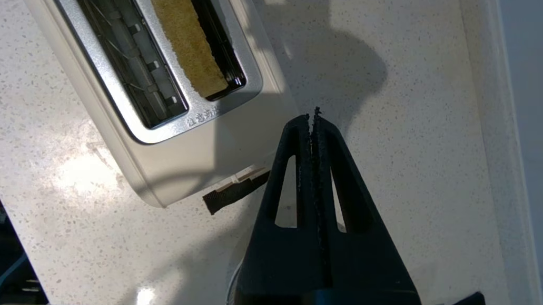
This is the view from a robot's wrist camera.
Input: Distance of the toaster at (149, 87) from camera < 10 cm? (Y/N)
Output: N.
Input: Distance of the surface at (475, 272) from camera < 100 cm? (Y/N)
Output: Y.
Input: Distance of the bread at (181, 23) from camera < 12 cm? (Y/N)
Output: N.
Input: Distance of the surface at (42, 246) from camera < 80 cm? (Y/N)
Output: Y.
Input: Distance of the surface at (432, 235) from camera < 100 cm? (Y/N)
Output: Y.
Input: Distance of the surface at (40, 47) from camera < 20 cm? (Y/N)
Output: N.
